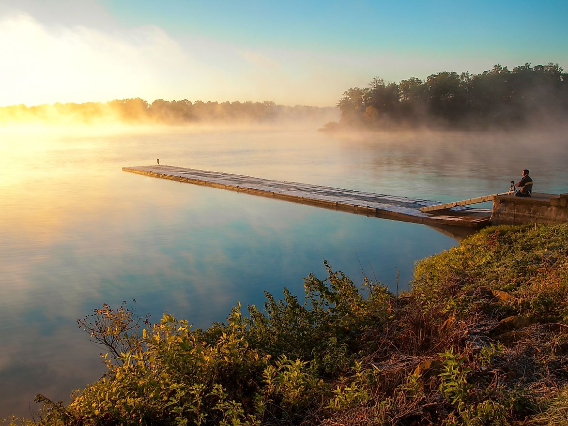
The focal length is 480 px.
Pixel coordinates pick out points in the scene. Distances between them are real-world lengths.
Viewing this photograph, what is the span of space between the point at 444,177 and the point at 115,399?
32.6 meters

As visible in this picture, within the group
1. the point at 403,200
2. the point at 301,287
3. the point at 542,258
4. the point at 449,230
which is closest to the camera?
the point at 542,258

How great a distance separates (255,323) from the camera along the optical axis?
7.62m

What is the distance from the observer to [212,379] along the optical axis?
19.0 feet

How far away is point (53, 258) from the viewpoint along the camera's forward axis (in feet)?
51.1

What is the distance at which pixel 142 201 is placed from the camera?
26.3 m

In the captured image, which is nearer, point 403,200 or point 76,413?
point 76,413

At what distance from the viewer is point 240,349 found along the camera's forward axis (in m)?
6.09

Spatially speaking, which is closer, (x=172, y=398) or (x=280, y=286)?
(x=172, y=398)

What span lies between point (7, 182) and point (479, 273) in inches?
1404

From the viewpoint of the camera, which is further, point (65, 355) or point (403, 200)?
point (403, 200)

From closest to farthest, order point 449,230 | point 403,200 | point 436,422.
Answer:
point 436,422
point 449,230
point 403,200

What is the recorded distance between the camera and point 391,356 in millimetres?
6165

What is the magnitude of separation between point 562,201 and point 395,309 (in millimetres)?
8214

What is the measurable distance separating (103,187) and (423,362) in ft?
100

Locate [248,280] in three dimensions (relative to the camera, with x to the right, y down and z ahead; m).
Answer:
(-0.98, 1.82, 13.12)

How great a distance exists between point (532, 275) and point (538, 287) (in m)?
1.03

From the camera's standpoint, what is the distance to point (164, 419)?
17.9ft

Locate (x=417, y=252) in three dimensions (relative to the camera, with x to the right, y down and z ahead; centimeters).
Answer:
(414, 124, 1506)

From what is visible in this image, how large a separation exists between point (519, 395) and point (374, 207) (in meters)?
15.0

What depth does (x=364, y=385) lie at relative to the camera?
5393mm

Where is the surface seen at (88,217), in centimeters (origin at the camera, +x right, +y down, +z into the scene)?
(-917, 19, 2259)

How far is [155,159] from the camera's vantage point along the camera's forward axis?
2179 inches
